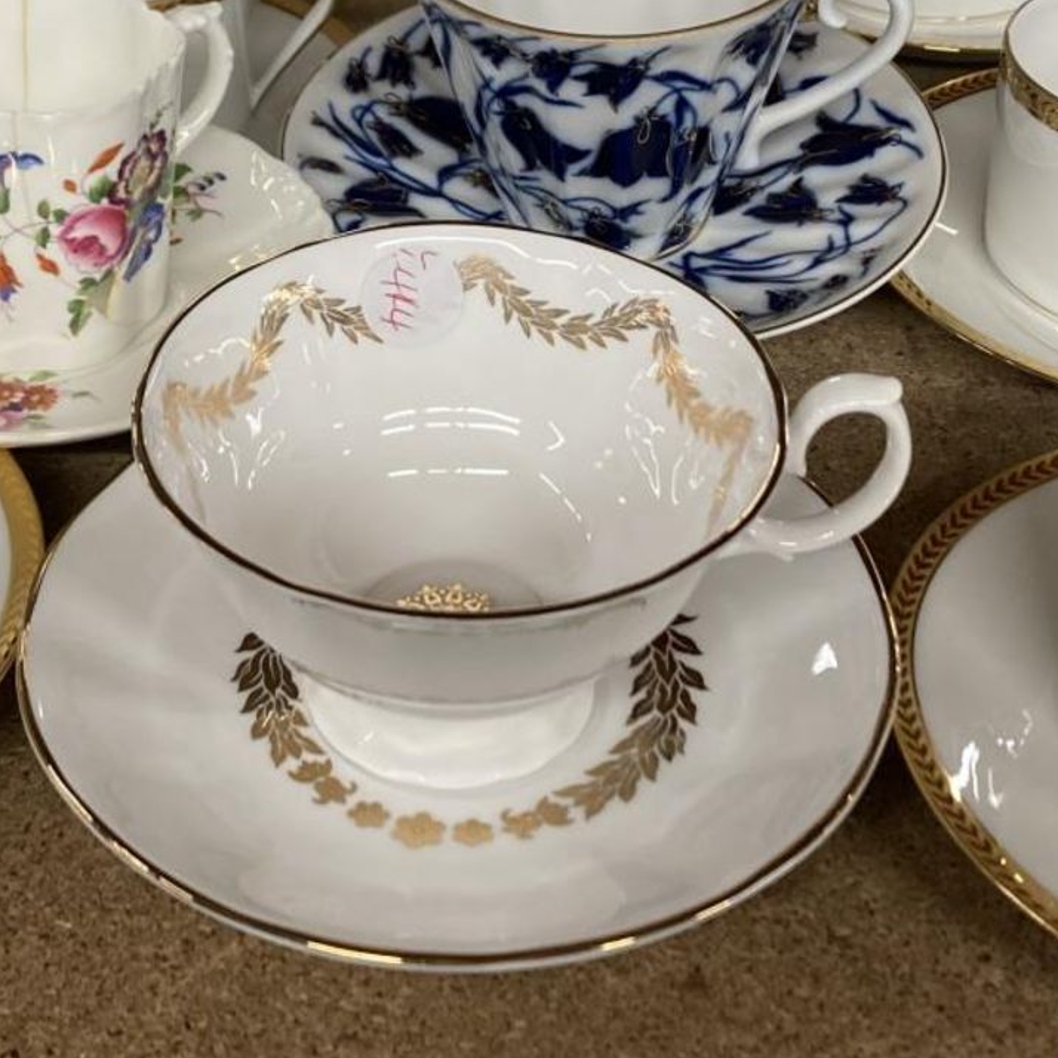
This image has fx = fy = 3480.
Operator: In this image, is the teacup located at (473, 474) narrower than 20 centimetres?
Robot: Yes.
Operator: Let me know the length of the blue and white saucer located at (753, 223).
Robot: The real-world length of the blue and white saucer located at (753, 223) comes to approximately 13.4 centimetres.
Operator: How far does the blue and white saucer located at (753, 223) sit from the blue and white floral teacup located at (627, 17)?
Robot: The distance separating the blue and white floral teacup located at (627, 17) and the blue and white saucer located at (753, 223) is roughly 6.2 centimetres.
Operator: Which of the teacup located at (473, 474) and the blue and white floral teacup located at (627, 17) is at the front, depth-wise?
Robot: From the camera's viewpoint, the closer of the teacup located at (473, 474) and the blue and white floral teacup located at (627, 17) is the teacup.
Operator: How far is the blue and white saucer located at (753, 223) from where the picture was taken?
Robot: The z-distance from the camera to the blue and white saucer located at (753, 223) is 70.3 centimetres.
